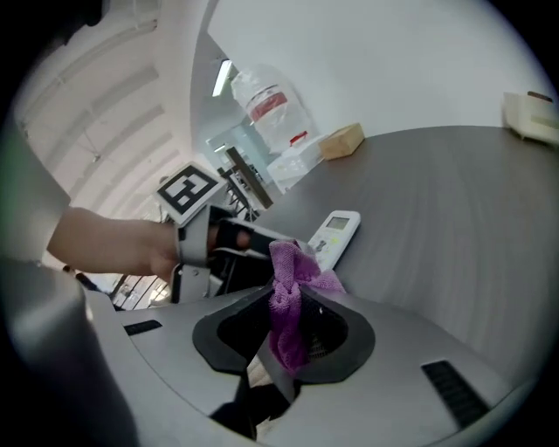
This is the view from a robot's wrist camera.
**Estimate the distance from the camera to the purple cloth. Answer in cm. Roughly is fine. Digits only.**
9

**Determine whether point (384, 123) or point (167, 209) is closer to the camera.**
point (167, 209)

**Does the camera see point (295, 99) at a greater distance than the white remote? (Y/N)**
Y

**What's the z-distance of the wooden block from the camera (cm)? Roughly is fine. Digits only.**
40

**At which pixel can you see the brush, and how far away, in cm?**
not in this picture

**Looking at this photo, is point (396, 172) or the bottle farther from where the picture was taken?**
bottle

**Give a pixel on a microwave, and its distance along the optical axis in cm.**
can't see any microwave

